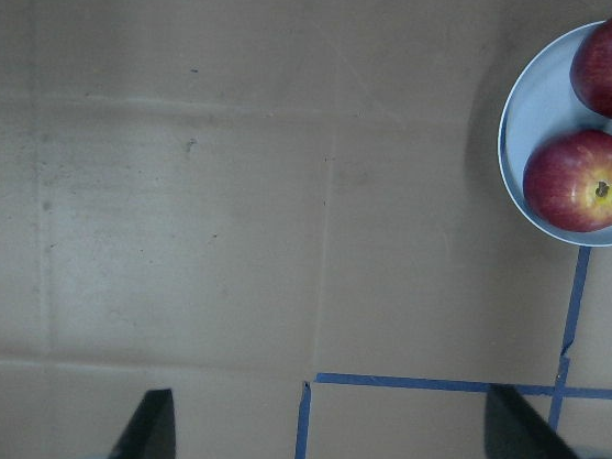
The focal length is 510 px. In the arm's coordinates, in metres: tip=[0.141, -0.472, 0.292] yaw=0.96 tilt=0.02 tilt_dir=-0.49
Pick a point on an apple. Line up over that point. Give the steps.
Apple: pixel (580, 176)
Spot straight below the gripper: (304, 241)
Gap right in the image ≈ 0.203 m
Gap up in the image ≈ 0.054 m
Image right, in the arm's axes = (cos(yaw), sin(yaw)) = (cos(0.96), sin(0.96)) = (0.574, 0.819)
Image up, in the arm's axes = (-sin(yaw), cos(yaw)) = (-0.819, 0.574)
Move = gap right × image right + gap up × image up = 0.203 × (0.574, 0.819) + 0.054 × (-0.819, 0.574) = (0.072, 0.197) m
New position = tip + move = (0.141, -0.472) + (0.072, 0.197) = (0.213, -0.275) m
Distance to move = √(0.072² + 0.197²) = 0.210 m
Lined up already (within 0.02 m)? 0.210 ≥ 0.02, so no
